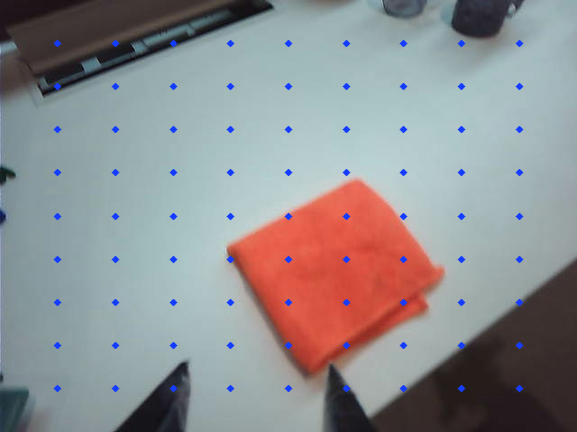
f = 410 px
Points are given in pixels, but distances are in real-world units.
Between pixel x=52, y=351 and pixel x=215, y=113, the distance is 324 mm.
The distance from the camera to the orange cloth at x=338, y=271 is 374 mm.
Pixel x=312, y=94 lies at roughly 546 mm from the camera.
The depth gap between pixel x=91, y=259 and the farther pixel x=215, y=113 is 117 mm.
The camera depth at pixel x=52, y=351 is 362 mm.
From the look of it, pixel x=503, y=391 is 330 mm from the camera.
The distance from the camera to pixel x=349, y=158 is 477 mm.
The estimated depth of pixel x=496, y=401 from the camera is 325 mm.
